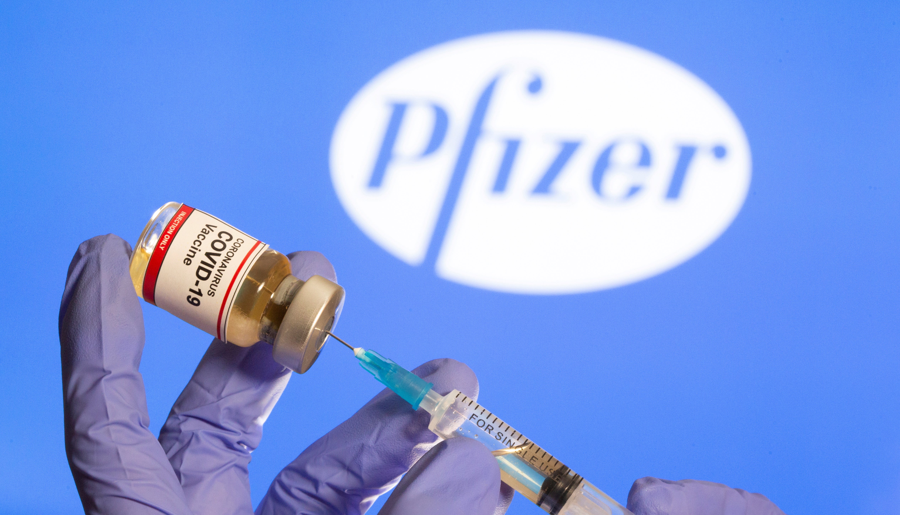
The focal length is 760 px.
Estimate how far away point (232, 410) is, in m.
0.194
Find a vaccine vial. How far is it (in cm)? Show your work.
Location: (233, 284)
Opposite edges: (139, 238), (327, 335)
Apparent span = √((327 - 139)² + (335 - 238)²) = 212 px
True span ≈ 4.4 cm
Depth = focal length · true span / apparent span = 760 · 4.4 / 212 = 15.8 cm
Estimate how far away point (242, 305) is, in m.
0.160
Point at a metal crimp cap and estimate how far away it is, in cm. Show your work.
Location: (308, 323)
Opposite edges: (287, 366), (328, 280)
Apparent span = √((328 - 287)² + (366 - 280)²) = 95 px
True span ≈ 2.0 cm
Depth = focal length · true span / apparent span = 760 · 2.0 / 95 = 16.0 cm
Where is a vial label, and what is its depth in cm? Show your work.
Location: (199, 269)
Opposite edges: (186, 321), (212, 215)
Apparent span = √((212 - 186)² + (321 - 215)²) = 109 px
True span ≈ 2.3 cm
Depth = focal length · true span / apparent span = 760 · 2.3 / 109 = 16.0 cm
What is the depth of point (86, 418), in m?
0.166
